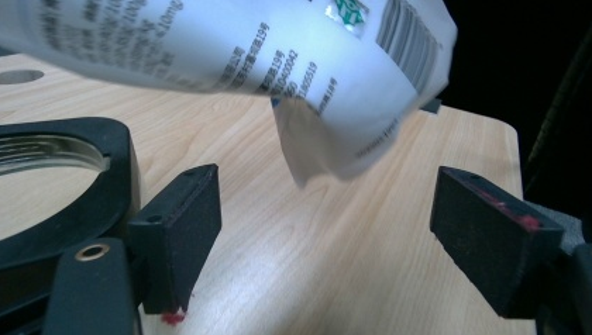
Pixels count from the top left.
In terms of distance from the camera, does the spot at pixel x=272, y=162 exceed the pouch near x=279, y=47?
yes
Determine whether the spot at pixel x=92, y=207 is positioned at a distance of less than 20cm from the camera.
yes
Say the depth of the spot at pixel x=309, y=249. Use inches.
7.0in
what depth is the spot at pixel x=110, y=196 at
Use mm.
85mm
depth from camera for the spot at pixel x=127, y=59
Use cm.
6.7cm
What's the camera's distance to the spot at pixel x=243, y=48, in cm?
7.0cm
